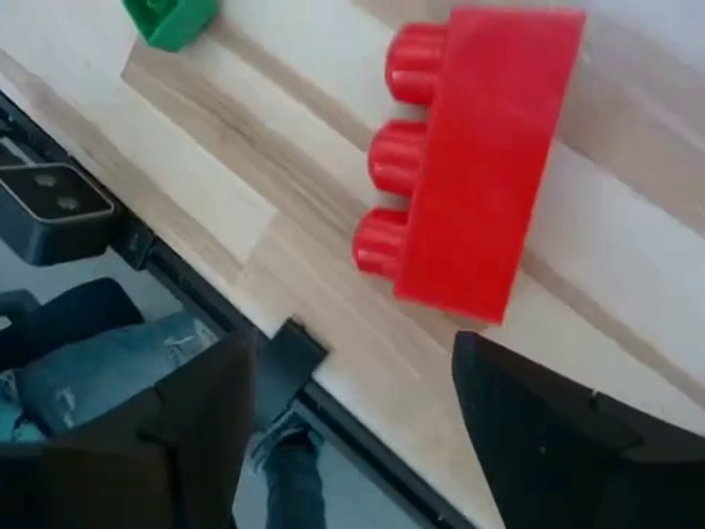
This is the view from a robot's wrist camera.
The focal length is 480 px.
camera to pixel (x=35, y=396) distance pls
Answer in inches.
Roughly 24.1 in.
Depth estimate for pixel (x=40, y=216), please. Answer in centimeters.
Depth: 20.0 cm.
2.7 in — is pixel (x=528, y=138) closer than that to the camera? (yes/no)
No
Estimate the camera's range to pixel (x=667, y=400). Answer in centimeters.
17.5 cm.
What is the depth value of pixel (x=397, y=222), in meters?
Its depth is about 0.172 m.
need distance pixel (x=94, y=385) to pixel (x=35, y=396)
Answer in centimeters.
I get 8.1 cm.
